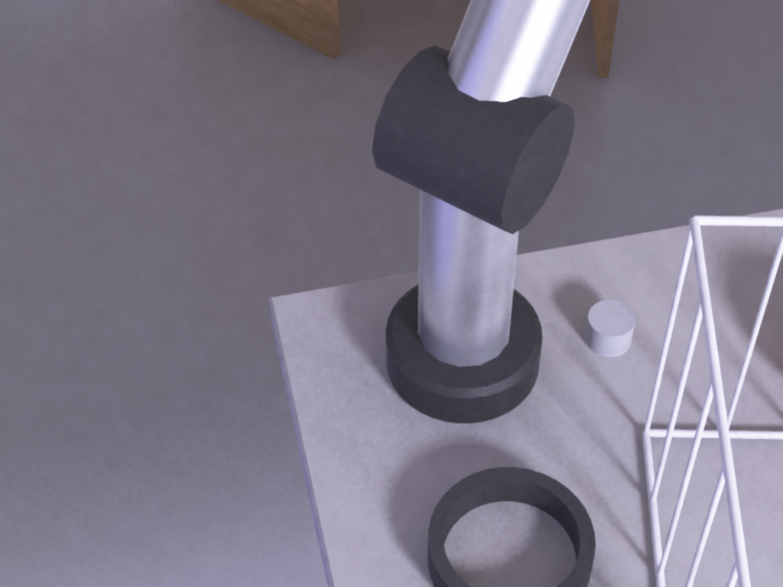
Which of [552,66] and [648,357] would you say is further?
[648,357]

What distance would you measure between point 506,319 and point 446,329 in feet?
0.124

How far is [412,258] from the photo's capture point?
1902 mm

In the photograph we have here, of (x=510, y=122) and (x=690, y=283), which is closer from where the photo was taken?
(x=510, y=122)

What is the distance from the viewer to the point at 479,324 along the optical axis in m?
0.856

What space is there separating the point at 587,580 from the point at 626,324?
177 millimetres

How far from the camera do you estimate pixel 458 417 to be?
2.931 ft

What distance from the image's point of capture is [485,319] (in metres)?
0.854

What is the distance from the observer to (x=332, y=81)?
2111 mm

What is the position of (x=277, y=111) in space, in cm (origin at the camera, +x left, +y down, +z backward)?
(15.9, -25.3, -207.2)

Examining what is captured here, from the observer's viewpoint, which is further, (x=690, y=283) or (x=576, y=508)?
(x=690, y=283)

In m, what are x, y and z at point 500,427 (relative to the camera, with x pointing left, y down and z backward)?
(-0.066, 0.081, -0.901)

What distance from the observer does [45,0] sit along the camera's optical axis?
7.302 feet

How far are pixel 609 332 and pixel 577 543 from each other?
5.75 inches

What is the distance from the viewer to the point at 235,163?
201.0 centimetres

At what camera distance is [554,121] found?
750 mm

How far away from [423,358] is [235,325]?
96.9 centimetres

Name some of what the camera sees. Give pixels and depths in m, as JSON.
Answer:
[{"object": "cap", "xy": [609, 328], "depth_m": 0.921}]
